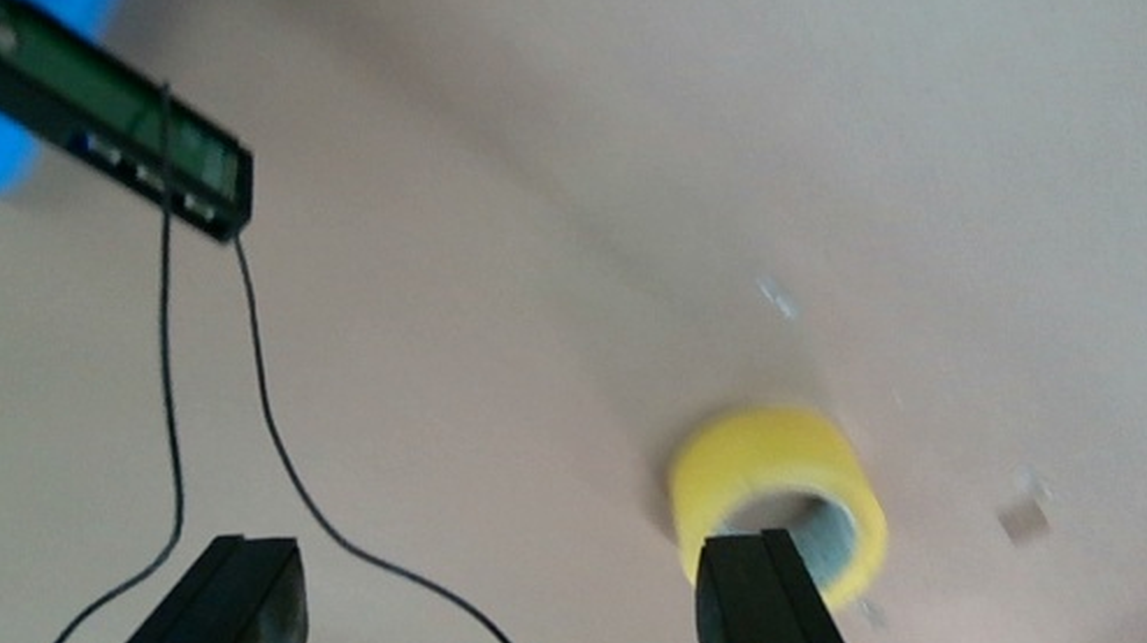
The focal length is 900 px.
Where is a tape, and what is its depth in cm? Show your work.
Position in the image: (762, 470)
Opposite edges: (672, 508), (878, 508)
Apparent span = 878 − 672 = 206 px
True span ≈ 10.8 cm
Distance = focal length × true span / apparent span = 900 × 10.8 / 206 = 47.2 cm
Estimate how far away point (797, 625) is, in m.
0.151
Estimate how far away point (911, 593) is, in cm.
55.2
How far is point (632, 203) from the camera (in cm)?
44.1
